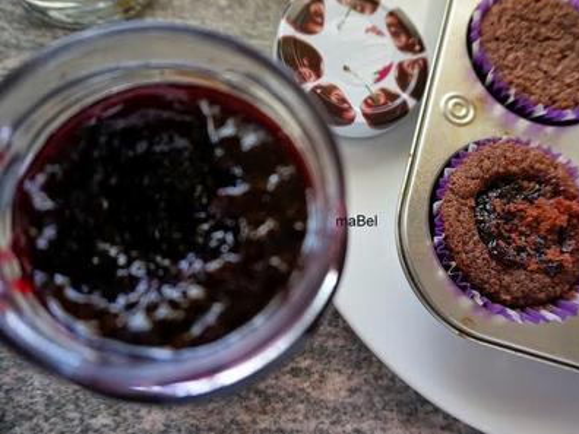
Comparing the hollowed cupcake center and the point at (297, 336), the more distant object is the hollowed cupcake center.
The depth of the chocolate cupcake at (521, 231) is 396 millimeters.
Between the point at (262, 142) and the point at (490, 161), the one that lies farther from the camera is the point at (490, 161).
The point at (160, 279) sits 319 millimeters from the camera.
